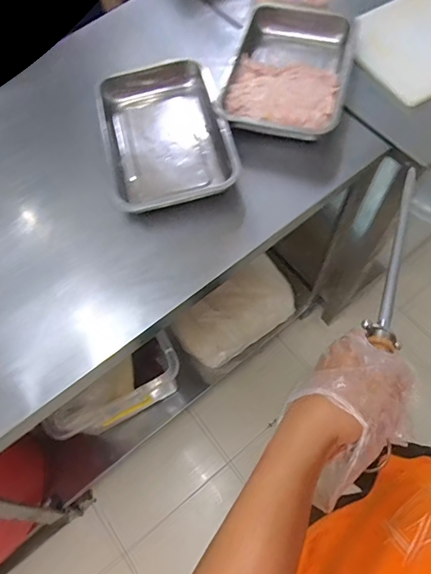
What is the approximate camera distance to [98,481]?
1.295m

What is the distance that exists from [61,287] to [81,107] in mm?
430

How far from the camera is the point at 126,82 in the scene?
0.769 metres

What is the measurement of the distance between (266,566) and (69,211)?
3.045ft

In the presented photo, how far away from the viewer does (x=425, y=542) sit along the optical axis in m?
0.280

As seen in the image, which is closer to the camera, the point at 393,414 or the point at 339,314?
the point at 393,414

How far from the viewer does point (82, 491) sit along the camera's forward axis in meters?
1.268

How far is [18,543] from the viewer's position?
1.144 meters

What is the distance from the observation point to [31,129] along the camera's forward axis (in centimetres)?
95.7

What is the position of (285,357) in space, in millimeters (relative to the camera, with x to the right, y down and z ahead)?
(250, 252, 1479)

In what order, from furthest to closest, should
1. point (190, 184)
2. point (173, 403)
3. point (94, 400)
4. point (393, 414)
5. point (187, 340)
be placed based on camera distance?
point (173, 403) → point (187, 340) → point (94, 400) → point (190, 184) → point (393, 414)

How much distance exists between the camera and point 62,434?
999 millimetres

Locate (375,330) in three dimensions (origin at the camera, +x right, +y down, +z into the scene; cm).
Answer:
(14.7, 4.0, 38.2)

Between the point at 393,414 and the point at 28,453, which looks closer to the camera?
the point at 393,414

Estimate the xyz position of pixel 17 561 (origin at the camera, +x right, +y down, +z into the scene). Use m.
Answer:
(-0.573, 0.792, 1.200)

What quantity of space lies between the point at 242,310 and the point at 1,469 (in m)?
0.757

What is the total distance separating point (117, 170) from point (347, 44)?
0.494m

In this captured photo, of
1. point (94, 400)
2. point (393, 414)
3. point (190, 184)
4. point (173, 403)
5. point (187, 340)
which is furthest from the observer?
point (173, 403)

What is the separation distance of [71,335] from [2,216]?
0.312m

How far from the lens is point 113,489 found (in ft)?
4.292

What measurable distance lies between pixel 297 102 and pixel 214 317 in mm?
615

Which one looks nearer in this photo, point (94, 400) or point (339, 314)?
point (94, 400)

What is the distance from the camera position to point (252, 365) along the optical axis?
146.3cm
